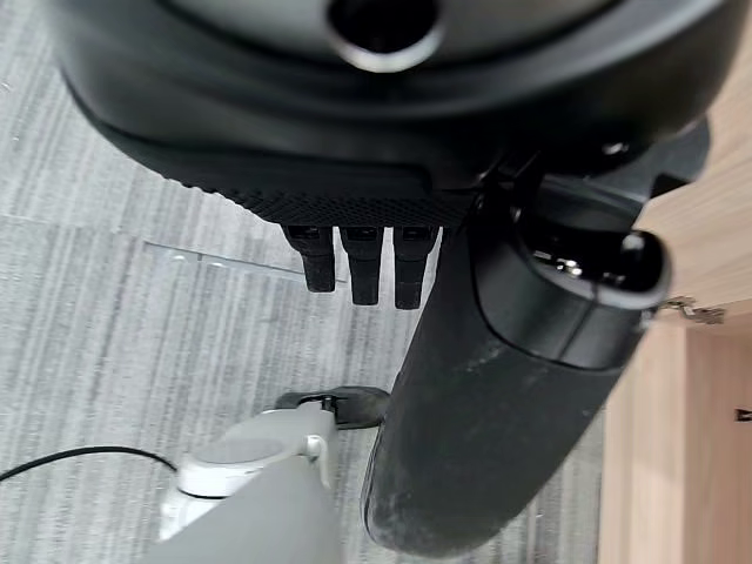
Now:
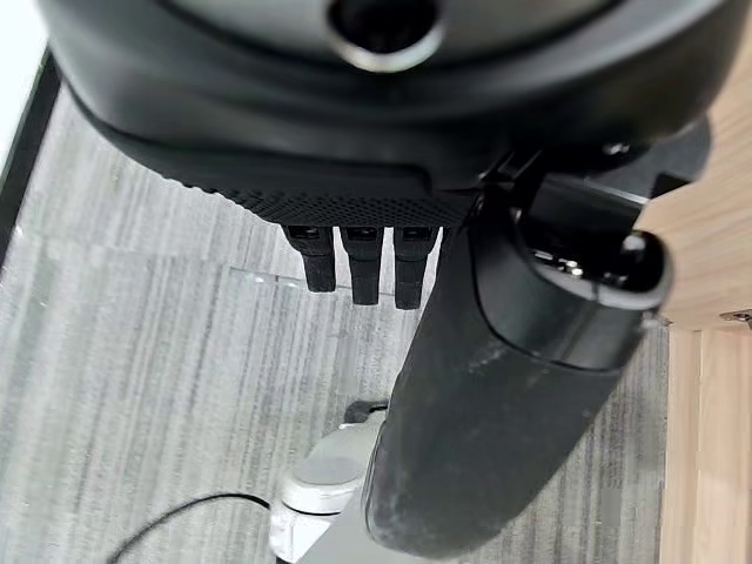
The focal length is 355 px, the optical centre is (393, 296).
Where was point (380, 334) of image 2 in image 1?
[316, 320]
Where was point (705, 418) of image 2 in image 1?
[642, 408]
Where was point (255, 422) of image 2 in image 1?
[169, 416]
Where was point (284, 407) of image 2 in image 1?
[204, 399]
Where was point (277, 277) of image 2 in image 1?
[201, 255]
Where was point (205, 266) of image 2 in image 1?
[115, 239]
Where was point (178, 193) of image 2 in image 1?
[89, 156]
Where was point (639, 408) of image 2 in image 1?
hidden
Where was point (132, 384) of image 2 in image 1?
[22, 372]
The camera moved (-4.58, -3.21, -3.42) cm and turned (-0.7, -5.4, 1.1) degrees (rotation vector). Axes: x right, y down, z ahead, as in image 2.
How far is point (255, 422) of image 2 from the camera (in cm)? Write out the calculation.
Same point in image 1: (169, 416)
Lens distortion: small
Corrected for the turn = (169, 416) rotated by (0.7, 5.4, -1.1) degrees = (216, 409)
Shift in x = 216 - 255 = -39 px
Pixels from centre = 216 - 393 = -177 px
Depth = (focal length * move right - pixels from centre * move ahead) / shift = (355 * (-4.58) - (-177) * (-3.42)) / (-39) = (-1625.9 - 605.34) / (-39) = -2231.24 / (-39) = 57.2 cm
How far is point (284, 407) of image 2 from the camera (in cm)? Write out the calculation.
Same point in image 1: (204, 399)
Lens distortion: small
Corrected for the turn = (204, 399) rotated by (0.7, 5.4, -1.1) degrees = (247, 393)
Shift in x = 247 - 284 = -37 px
Pixels from centre = 247 - 393 = -146 px
Depth = (focal length * move right - pixels from centre * move ahead) / shift = (355 * (-4.58) - (-146) * (-3.42)) / (-37) = (-1625.9 - 499.32) / (-37) = -2125.22 / (-37) = 57.4 cm
